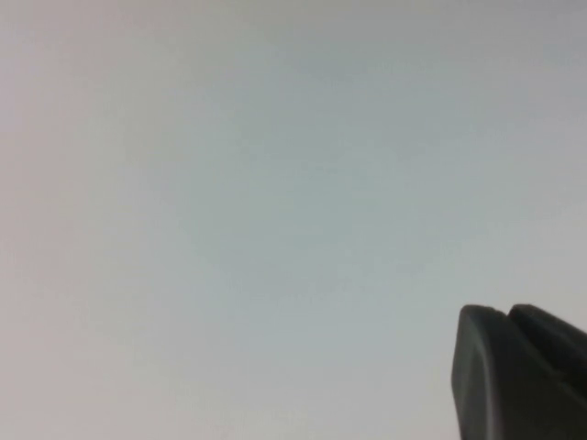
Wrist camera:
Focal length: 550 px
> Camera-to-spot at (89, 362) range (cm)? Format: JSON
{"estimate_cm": 65.4}
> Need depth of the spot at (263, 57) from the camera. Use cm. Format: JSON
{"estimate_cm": 58.8}
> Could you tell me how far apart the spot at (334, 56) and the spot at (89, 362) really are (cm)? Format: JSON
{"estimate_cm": 44.6}
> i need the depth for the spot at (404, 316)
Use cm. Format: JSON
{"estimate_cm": 64.0}
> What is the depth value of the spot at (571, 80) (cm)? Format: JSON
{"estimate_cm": 58.7}
